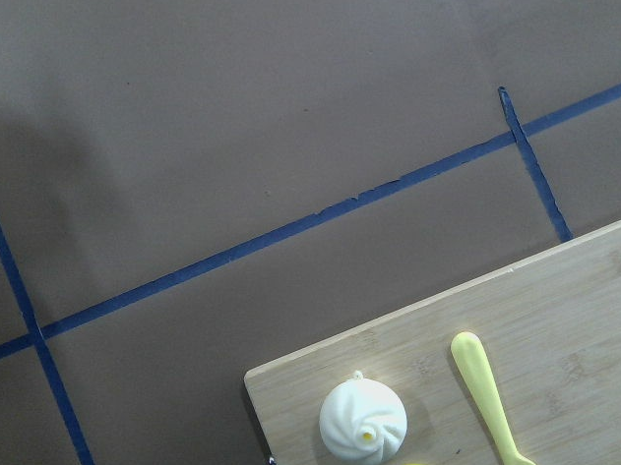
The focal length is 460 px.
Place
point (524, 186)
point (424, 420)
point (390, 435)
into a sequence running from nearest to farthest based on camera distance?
point (390, 435) → point (424, 420) → point (524, 186)

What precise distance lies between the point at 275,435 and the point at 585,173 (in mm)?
308

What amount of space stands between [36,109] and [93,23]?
0.083 metres

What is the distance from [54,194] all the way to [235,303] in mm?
168

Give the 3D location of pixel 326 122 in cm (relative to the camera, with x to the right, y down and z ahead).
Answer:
(1.2, -8.6, 35.8)

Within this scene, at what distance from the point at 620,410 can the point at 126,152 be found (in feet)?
1.368

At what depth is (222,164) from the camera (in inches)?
14.13

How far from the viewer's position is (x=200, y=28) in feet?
1.193

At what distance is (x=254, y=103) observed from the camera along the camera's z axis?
36.0cm

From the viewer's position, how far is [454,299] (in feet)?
1.098

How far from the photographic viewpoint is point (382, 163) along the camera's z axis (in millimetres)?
356

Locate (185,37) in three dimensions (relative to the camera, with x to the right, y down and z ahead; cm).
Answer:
(-9.9, -15.5, 36.4)

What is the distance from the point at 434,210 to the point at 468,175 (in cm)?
3.8

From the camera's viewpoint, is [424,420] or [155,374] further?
[155,374]

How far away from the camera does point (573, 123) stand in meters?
0.353

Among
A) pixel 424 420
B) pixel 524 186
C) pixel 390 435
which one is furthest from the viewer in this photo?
pixel 524 186

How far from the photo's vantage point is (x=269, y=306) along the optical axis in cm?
35.3

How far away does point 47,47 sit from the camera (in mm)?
366

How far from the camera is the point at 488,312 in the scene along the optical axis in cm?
33.3

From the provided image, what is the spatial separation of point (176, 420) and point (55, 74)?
29.0 centimetres

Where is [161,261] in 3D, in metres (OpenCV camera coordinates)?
(-0.116, 0.022, 0.357)

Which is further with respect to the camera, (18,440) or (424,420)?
(18,440)

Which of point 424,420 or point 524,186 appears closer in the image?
point 424,420
